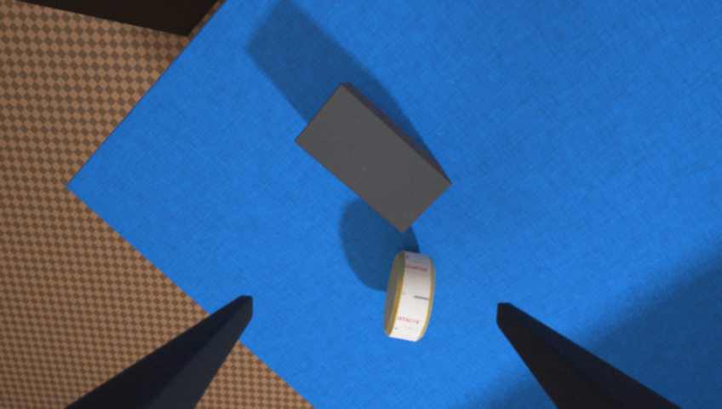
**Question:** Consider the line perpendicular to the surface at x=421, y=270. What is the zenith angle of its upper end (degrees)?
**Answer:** 64°

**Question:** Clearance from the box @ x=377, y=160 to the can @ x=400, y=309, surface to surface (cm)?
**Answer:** 3.8 cm

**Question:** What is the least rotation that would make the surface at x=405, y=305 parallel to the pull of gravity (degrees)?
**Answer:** 74°

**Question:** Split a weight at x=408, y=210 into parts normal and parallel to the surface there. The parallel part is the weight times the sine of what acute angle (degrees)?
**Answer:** 0°

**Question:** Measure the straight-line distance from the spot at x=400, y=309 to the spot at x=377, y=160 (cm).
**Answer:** 13.8 cm

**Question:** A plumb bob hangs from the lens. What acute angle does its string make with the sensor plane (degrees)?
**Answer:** 72°

